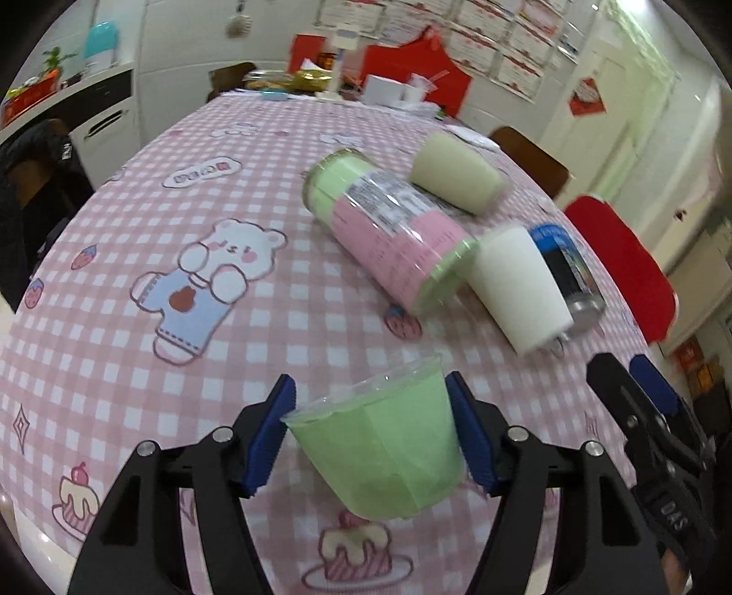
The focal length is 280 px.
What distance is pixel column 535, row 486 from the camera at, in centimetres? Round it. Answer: Around 5 cm
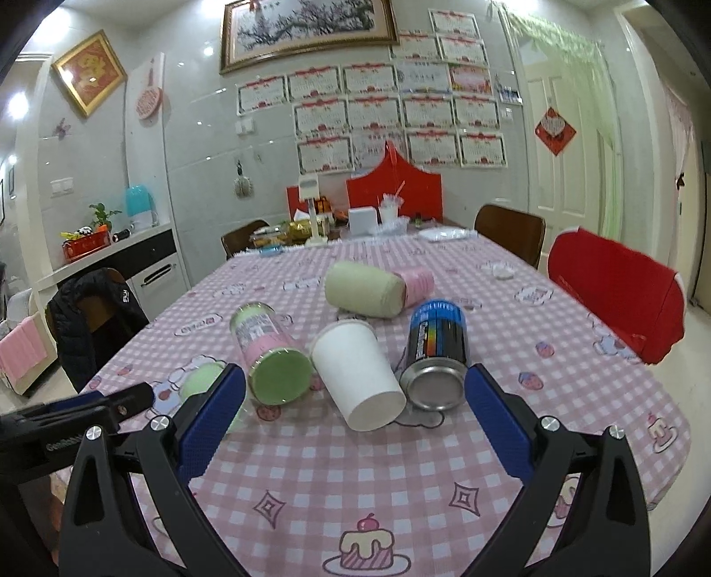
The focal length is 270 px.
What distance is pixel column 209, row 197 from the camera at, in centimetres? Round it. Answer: Around 131 cm
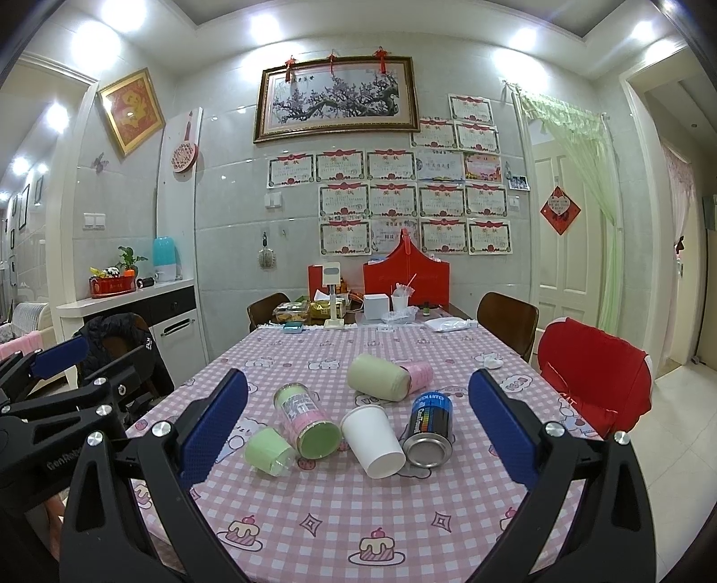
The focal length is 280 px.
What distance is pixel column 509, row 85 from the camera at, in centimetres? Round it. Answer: Around 122 cm
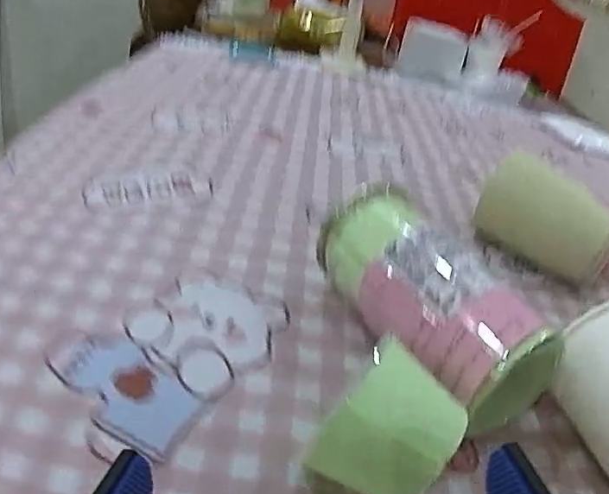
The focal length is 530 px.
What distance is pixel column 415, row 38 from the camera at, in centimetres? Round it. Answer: Around 89 cm
